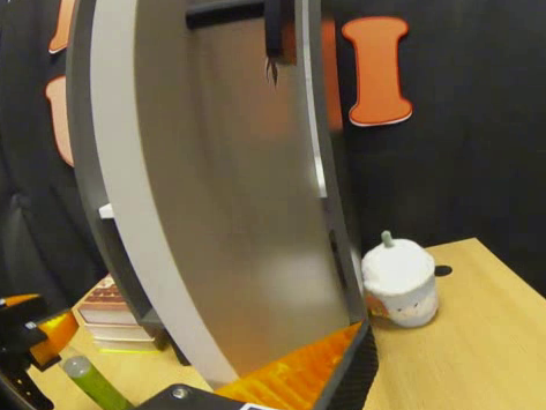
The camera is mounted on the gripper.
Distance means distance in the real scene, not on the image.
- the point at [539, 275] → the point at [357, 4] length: 105.8 cm
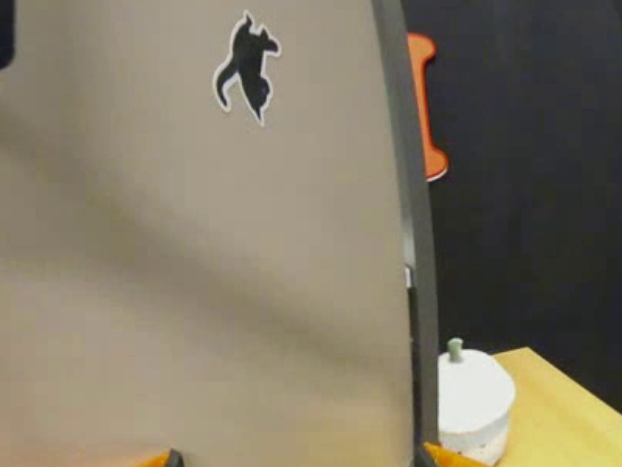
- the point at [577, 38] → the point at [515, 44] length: 16.5 cm
